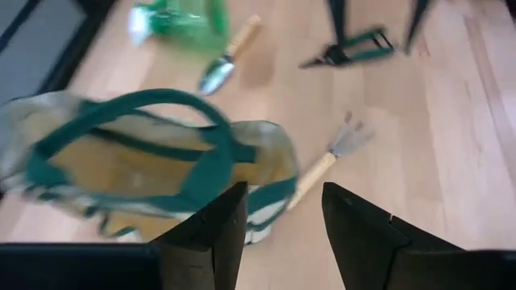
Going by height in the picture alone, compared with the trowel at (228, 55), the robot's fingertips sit lower.
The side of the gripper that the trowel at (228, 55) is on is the left.
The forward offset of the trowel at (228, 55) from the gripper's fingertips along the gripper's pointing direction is 0.33 m.
